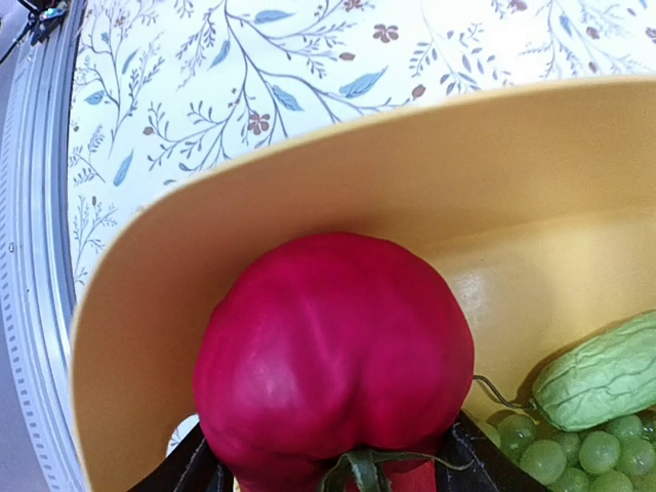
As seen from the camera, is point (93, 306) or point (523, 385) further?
point (523, 385)

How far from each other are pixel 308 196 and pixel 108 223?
8.34 inches

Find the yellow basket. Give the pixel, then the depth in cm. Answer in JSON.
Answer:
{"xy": [308, 175], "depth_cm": 6.6}

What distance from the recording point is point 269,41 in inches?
8.04

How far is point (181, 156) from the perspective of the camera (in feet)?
0.68

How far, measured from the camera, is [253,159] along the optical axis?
0.191 feet

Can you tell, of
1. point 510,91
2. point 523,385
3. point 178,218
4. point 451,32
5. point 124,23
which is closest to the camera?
point 510,91

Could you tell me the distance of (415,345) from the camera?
6.5cm

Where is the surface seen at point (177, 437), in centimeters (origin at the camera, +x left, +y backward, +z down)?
(9.6, -18.3, 12.2)

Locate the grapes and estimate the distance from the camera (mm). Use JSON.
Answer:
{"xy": [583, 451], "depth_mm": 97}

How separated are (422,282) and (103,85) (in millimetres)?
316

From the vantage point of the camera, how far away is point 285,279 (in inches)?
2.79

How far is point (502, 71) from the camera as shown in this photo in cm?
16.5

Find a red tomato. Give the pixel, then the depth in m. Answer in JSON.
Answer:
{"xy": [333, 359], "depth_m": 0.061}

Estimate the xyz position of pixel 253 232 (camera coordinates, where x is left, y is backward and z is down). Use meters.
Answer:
(0.018, -0.083, -0.003)

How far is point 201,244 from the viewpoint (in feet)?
0.26

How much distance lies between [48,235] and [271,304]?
0.953 feet

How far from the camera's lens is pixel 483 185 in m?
0.09

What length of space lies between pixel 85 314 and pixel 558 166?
0.412 feet

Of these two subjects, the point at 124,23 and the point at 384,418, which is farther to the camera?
the point at 124,23
